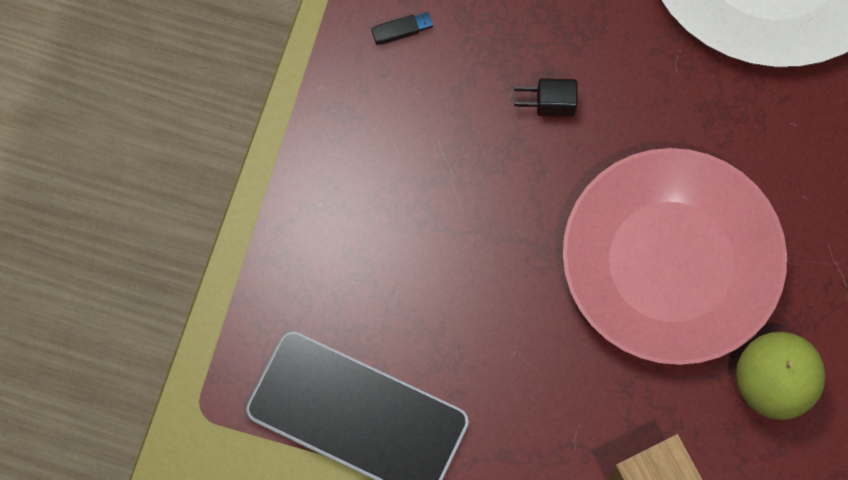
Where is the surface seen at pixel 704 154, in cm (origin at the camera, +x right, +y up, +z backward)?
(21.5, 6.6, -152.3)

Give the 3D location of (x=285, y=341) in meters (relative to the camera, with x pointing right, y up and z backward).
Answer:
(-0.104, -0.077, -1.495)

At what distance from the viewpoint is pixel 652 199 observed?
1531 mm

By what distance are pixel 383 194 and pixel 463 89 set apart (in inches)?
4.21

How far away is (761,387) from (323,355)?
1.069ft

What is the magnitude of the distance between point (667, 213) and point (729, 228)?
0.160 ft

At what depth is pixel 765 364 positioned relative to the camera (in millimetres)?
1444

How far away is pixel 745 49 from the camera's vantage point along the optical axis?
155.3cm

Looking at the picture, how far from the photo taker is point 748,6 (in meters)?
1.577

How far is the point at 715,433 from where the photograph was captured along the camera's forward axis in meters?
1.487

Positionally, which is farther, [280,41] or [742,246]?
[280,41]

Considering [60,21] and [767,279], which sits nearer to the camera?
[767,279]

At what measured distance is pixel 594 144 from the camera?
5.082ft

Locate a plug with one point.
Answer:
[401,28]

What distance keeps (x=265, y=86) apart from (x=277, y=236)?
2.422ft

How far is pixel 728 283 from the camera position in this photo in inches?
59.65

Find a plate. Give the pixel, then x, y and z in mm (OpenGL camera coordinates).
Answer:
(675, 256), at (193, -13, -1521)

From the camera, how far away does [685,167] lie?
1.526 metres
